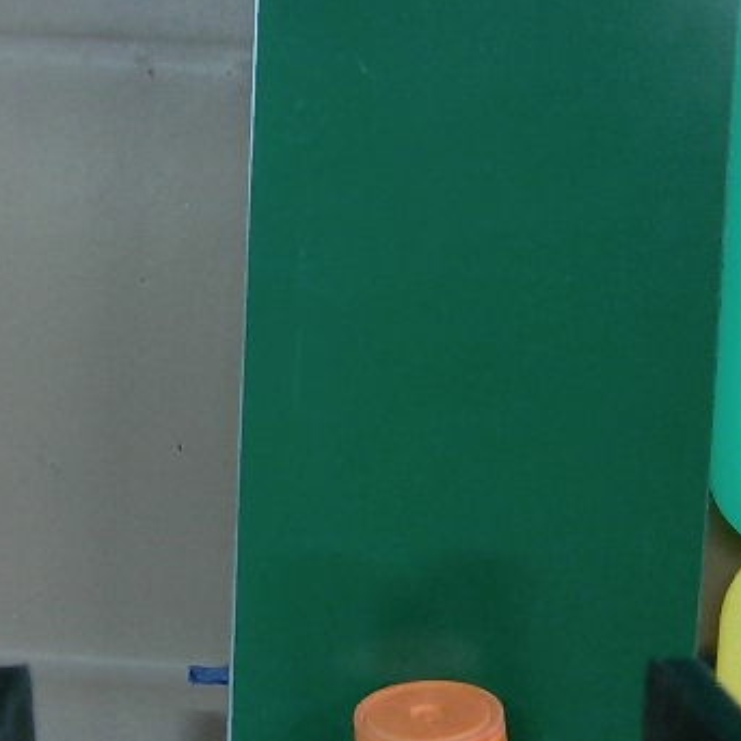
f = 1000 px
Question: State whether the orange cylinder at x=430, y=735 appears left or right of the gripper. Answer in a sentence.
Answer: Relative to the gripper, the orange cylinder at x=430, y=735 is on the right.

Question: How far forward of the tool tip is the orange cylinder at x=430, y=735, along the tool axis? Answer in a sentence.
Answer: The remaining forward travel before the fingers are even with the orange cylinder at x=430, y=735 is 0.118 meters.

